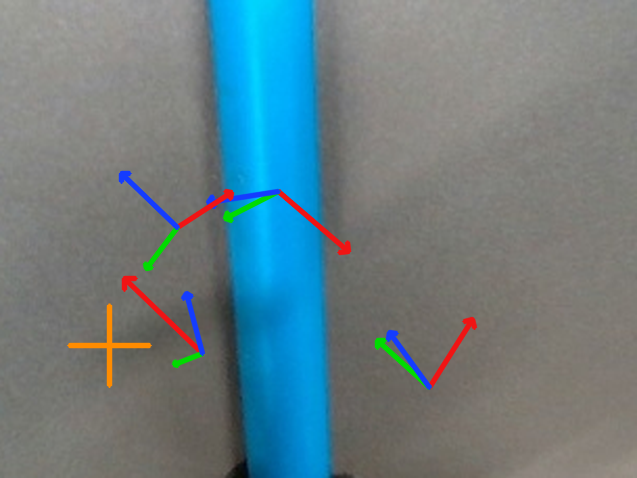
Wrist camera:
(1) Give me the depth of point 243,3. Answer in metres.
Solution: 0.115m
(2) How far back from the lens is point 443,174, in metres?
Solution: 0.141m
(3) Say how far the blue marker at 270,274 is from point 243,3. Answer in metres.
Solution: 0.042m
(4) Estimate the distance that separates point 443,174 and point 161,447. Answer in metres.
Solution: 0.073m
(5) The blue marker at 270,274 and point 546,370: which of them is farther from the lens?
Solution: Point 546,370
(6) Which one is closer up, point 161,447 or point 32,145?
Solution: Point 32,145
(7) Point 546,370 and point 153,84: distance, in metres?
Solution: 0.091m
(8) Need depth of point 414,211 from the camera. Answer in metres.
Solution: 0.143m
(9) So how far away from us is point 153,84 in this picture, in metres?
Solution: 0.131m
